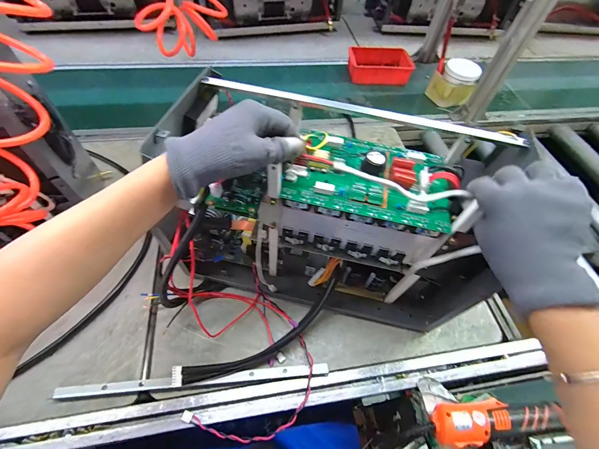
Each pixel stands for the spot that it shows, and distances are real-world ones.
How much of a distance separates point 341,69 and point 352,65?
6.2cm

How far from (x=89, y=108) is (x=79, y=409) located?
76.5 centimetres

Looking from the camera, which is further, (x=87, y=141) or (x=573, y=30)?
(x=573, y=30)

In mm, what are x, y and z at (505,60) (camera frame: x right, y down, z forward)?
(518, -413, 738)

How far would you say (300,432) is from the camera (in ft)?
1.60

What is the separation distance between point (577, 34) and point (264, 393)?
6.480 feet

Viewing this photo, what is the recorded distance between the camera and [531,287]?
0.819 ft

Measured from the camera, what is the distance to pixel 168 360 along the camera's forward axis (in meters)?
0.47

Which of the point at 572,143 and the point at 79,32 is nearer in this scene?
the point at 572,143

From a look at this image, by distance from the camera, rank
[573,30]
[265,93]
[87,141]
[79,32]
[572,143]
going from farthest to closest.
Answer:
1. [573,30]
2. [79,32]
3. [572,143]
4. [87,141]
5. [265,93]

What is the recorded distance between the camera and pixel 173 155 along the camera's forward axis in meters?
0.25

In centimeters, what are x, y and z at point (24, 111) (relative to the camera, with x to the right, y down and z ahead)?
(-35.8, -14.7, 38.2)

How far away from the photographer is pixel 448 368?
490 millimetres

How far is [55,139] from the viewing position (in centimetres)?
46.5

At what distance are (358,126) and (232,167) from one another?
25.84 inches

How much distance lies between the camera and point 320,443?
0.48m

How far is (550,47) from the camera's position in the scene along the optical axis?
49.67 inches

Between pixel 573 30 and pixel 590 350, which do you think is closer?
pixel 590 350

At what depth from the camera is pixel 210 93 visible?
410 mm

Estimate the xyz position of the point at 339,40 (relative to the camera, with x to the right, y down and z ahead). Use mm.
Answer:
(155, -712, 1135)

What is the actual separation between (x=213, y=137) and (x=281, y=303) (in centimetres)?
34.7

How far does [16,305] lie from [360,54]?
1092 millimetres

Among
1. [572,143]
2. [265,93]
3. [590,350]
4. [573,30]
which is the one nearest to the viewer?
[590,350]
